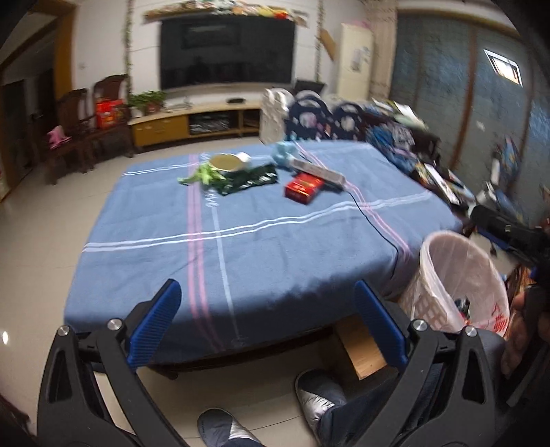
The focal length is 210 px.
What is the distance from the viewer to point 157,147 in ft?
6.843

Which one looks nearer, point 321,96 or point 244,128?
point 244,128

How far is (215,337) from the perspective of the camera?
0.263 metres

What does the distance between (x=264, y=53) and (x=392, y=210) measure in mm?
2620

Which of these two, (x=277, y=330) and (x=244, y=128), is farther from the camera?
(x=244, y=128)

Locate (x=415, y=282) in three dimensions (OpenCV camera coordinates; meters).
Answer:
(0.279, 0.114, 0.311)

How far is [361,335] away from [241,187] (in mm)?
465

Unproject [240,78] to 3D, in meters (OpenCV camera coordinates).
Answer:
(-0.318, -1.759, 2.163)

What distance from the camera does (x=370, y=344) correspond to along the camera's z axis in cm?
41.4

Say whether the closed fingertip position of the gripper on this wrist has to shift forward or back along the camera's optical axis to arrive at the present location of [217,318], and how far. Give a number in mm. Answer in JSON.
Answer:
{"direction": "forward", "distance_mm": 110}

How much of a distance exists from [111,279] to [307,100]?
161.1cm

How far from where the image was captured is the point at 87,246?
292 millimetres

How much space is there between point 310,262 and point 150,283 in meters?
0.231

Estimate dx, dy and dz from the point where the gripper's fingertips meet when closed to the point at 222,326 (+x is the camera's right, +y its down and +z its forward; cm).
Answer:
(-5.8, 10.4, 12.0)

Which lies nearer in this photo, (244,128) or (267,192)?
(267,192)

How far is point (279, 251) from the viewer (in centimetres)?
31.4

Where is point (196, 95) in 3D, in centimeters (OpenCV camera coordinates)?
(-85.8, -154.3, 215.0)

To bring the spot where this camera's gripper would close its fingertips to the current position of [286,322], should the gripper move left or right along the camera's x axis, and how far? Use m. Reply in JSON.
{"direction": "right", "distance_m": 0.030}

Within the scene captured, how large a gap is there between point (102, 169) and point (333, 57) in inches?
128.92

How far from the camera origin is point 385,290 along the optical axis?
1.108 feet

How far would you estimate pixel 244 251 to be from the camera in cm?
31.2

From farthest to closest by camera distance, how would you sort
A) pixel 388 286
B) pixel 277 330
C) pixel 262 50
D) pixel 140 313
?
1. pixel 262 50
2. pixel 388 286
3. pixel 277 330
4. pixel 140 313

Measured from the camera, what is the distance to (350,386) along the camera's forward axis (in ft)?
1.343

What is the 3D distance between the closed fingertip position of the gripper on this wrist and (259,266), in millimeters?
164

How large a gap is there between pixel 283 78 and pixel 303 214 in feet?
8.728

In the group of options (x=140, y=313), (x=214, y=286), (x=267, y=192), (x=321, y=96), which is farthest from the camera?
(x=321, y=96)

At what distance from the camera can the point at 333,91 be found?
245.5 centimetres
